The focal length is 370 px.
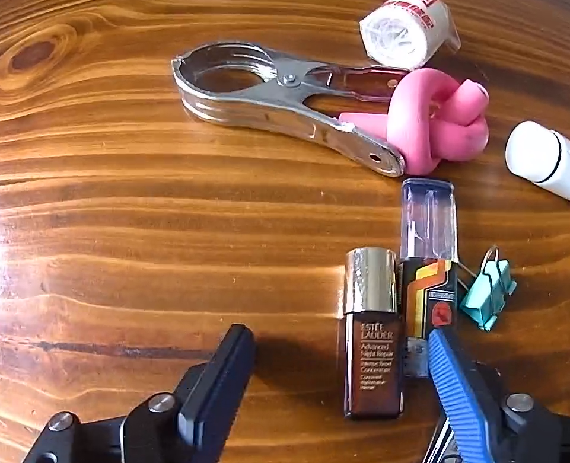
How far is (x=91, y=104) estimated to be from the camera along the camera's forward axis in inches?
6.69

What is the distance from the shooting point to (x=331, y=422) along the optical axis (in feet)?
0.388

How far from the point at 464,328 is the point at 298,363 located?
68 mm

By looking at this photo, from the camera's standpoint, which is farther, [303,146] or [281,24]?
[281,24]

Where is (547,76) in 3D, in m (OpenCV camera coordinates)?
(0.180, -0.113, 0.192)

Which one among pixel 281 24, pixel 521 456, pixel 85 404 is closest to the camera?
pixel 521 456

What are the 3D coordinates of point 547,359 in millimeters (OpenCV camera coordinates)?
(114, 58, 124)

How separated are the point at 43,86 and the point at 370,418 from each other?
0.244 metres

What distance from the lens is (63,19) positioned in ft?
0.667

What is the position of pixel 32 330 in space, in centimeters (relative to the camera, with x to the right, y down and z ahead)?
(-11.2, 4.1, 12.8)

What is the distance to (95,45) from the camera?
18.9 centimetres

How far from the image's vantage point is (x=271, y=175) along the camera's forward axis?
15.4 centimetres

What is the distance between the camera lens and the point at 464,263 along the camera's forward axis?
0.141 m

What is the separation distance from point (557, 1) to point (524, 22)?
0.115 meters

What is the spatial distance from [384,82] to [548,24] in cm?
22.5

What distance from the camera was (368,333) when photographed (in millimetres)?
113

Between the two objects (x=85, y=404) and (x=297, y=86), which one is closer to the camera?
(x=85, y=404)

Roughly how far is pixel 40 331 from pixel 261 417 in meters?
0.100

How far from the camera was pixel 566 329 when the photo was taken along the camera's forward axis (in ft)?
0.424

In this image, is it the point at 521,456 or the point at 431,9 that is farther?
the point at 431,9

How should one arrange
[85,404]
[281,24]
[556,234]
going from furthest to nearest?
1. [281,24]
2. [556,234]
3. [85,404]

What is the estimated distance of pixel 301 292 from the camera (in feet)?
0.447

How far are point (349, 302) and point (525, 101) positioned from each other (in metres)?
0.174
